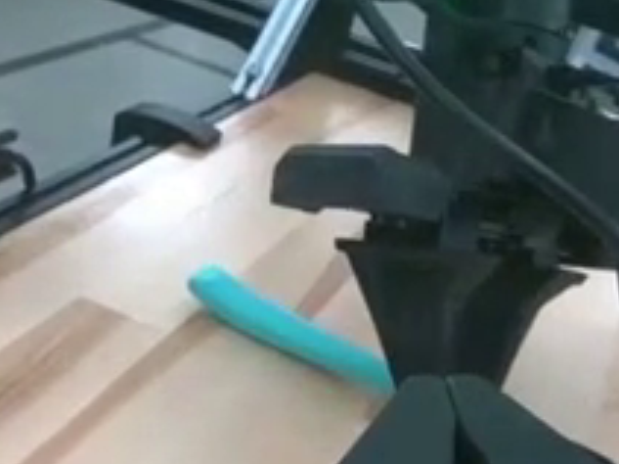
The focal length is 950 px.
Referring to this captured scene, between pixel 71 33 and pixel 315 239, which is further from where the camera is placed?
pixel 71 33

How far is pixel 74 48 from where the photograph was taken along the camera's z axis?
3.080 metres

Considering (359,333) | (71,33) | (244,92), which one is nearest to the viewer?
(359,333)

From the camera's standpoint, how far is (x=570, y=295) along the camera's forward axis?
0.511m

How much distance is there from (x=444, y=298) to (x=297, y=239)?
15.8 cm

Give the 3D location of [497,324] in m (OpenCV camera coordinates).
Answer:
(0.074, 0.036, 0.370)

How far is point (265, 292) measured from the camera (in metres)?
0.442

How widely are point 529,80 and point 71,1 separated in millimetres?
3371

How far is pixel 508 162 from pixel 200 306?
15.4 cm

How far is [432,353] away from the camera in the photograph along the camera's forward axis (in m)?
0.360

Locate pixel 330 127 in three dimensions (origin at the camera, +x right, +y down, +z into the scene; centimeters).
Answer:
(1.5, -7.1, 65.2)

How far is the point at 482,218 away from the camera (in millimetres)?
343

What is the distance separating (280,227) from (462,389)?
1.335 ft

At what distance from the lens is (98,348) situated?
1.229 feet

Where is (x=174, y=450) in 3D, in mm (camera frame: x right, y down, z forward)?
(-46, 76, 332)

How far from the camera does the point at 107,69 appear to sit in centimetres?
298.3

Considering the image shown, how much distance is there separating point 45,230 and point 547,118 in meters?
0.234

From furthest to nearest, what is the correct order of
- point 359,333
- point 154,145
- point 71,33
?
point 71,33
point 154,145
point 359,333

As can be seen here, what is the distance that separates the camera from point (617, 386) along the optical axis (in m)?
0.438

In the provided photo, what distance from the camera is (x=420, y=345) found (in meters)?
0.361

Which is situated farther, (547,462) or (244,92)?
(244,92)

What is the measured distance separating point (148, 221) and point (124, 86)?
2478 mm

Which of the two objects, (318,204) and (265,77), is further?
(265,77)
